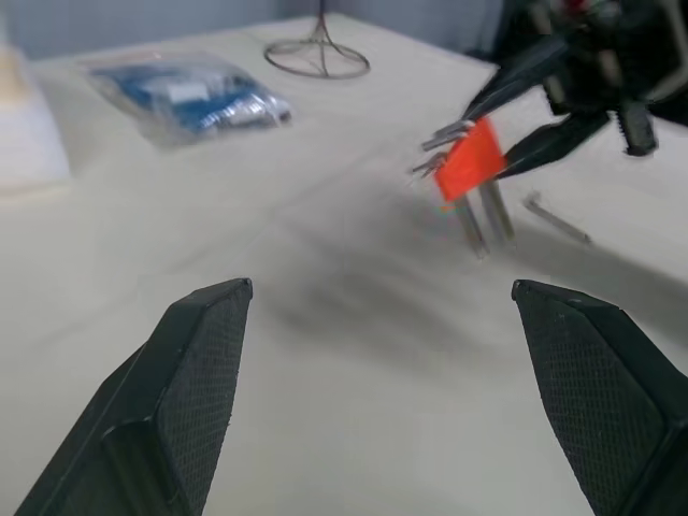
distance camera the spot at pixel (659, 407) 0.058 metres
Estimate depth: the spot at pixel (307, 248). 0.300 metres
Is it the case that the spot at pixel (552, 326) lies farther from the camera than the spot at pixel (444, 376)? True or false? false
